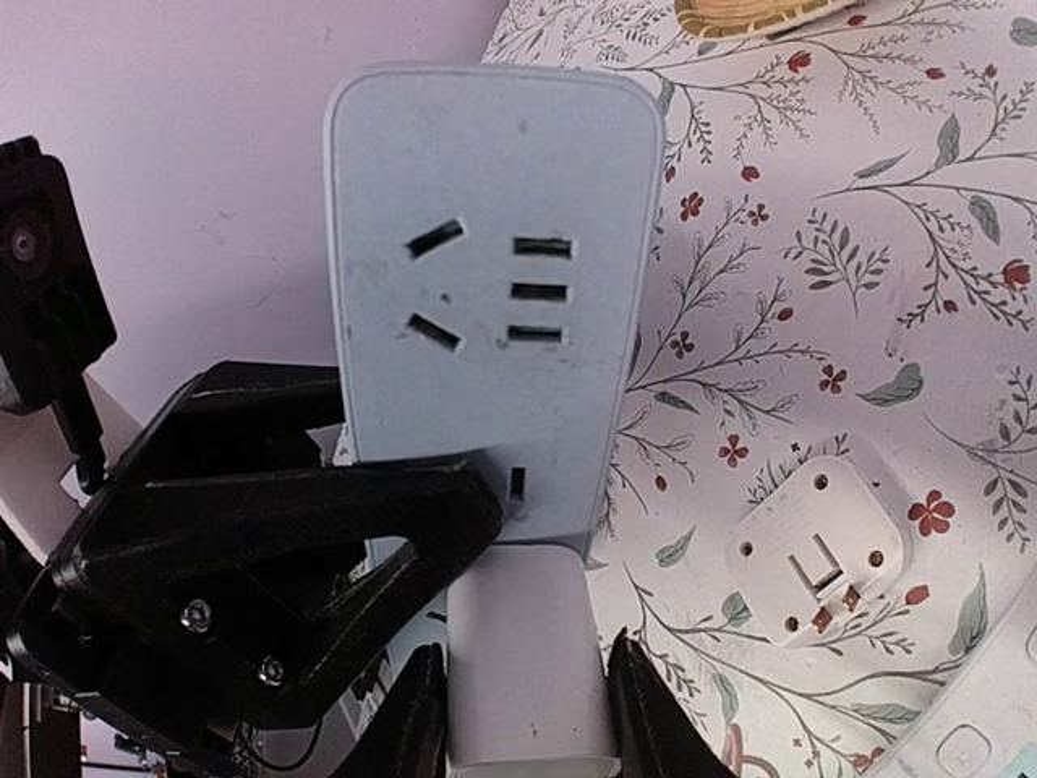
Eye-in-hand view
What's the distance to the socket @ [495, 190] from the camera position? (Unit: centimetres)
6.6cm from the camera.
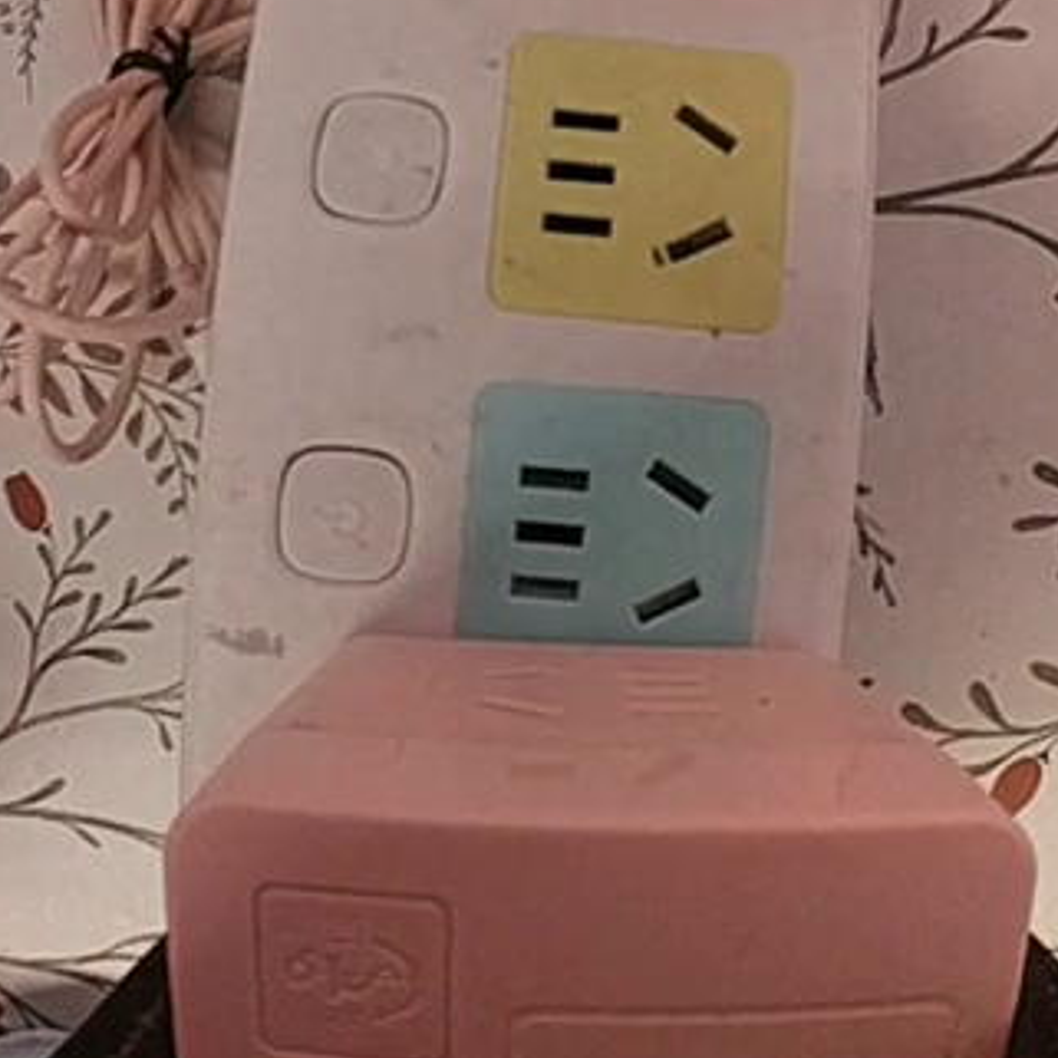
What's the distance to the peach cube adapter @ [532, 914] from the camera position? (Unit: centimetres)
6.5cm from the camera.
